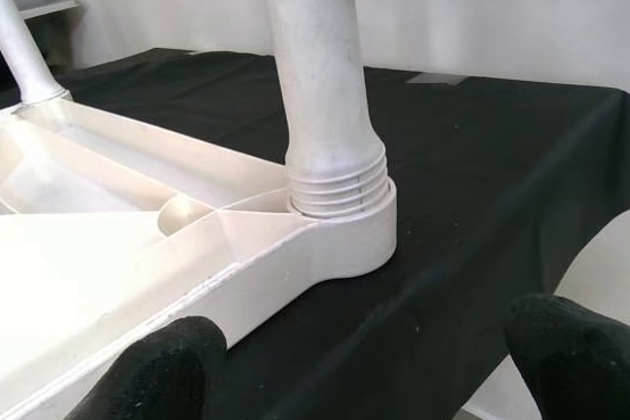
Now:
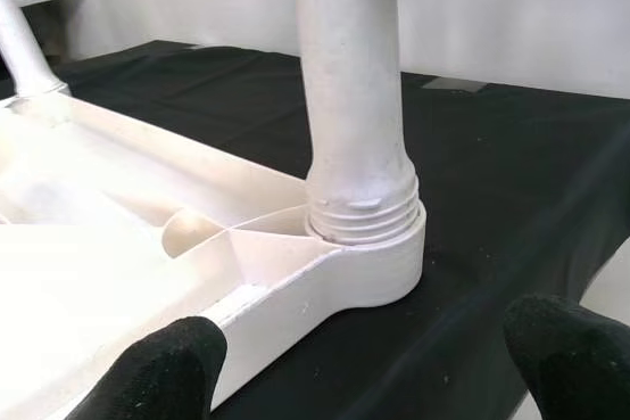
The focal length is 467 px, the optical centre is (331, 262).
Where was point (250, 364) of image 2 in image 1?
[237, 325]
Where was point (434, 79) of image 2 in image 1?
[419, 74]
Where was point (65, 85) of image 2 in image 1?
[67, 92]
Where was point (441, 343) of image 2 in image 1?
[411, 305]
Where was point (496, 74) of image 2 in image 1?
[477, 67]
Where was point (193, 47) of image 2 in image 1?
[191, 53]
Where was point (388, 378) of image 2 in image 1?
[361, 335]
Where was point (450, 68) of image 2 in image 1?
[435, 64]
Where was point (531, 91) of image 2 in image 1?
[511, 82]
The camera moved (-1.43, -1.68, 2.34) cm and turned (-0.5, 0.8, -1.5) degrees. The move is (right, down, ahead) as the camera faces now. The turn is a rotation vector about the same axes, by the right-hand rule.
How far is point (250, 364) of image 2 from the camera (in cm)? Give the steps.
In image 1: (237, 325)
Lens distortion: small
Corrected for the turn = (237, 325) rotated by (0.5, -0.8, 1.5) degrees = (229, 318)
Disparity in y = 318 - 364 = -46 px
Pixels from centre = 318 - 262 = 56 px
Depth = (focal length · move down - pixels from centre · move ahead) / disparity = (467 · (-1.68) - 56 · 2.34) / (-46) = (-784.56 - 131.04) / (-46) = -915.6 / (-46) = 19.9 cm
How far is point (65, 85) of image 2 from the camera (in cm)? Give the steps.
In image 1: (67, 92)
Lens distortion: small
Corrected for the turn = (67, 92) rotated by (0.5, -0.8, 1.5) degrees = (62, 79)
Disparity in y = 79 - 85 = -6 px, too small to triangulate
Estimated depth ≈ 52.3 cm
